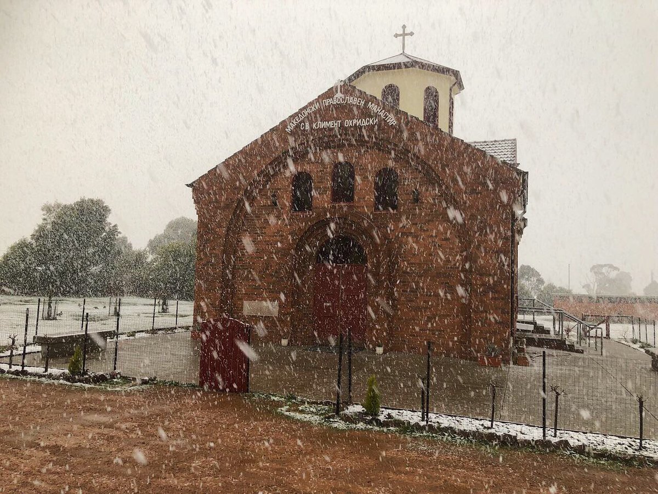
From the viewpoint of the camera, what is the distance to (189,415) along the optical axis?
7.58m

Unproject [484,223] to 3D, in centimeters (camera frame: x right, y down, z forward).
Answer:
(492, -74, 1384)

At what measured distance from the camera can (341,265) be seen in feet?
52.9

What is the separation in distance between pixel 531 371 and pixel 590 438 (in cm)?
574

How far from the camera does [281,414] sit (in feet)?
25.5

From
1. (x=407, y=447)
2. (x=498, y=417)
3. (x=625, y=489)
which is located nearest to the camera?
(x=625, y=489)

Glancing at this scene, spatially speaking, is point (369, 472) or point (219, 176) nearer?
point (369, 472)

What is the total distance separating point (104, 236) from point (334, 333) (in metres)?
40.2

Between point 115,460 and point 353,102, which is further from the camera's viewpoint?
point 353,102

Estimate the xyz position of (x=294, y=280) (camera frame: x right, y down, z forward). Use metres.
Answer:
(-1.29, 1.23, 16.16)

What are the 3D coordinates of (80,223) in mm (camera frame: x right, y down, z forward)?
(-25899, -2427, 45531)

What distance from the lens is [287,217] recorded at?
16.5m

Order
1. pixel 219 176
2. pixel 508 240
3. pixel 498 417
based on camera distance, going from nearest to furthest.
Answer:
pixel 498 417, pixel 508 240, pixel 219 176

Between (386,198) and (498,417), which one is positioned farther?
(386,198)

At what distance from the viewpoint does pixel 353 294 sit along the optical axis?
15805 millimetres

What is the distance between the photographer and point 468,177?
46.8ft

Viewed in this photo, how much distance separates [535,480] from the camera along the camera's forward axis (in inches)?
217

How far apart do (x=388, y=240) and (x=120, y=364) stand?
9.06 m

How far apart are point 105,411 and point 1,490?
283cm

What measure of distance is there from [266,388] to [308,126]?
1020cm

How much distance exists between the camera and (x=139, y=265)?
5378cm

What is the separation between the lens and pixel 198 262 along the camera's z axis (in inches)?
669

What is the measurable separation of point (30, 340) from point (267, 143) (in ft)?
35.9
